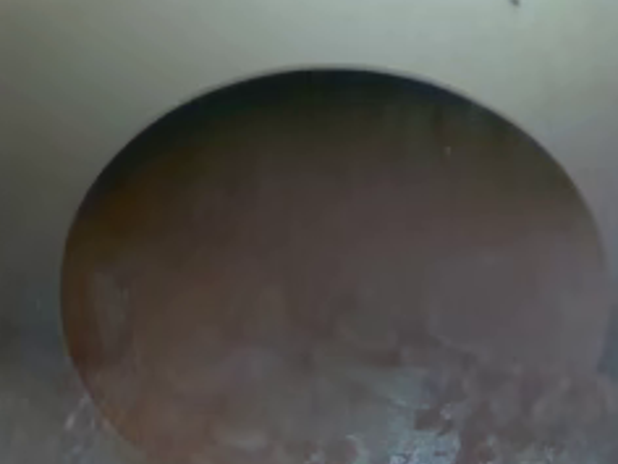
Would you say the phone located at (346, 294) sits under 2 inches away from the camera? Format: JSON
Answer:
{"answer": false}
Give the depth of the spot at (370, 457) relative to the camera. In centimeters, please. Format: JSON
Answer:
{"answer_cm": 9.3}
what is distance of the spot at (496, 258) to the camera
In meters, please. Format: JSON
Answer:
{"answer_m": 0.081}
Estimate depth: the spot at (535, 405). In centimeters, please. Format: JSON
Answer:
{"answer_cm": 8.8}
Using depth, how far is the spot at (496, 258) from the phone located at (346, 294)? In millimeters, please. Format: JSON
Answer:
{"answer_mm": 15}
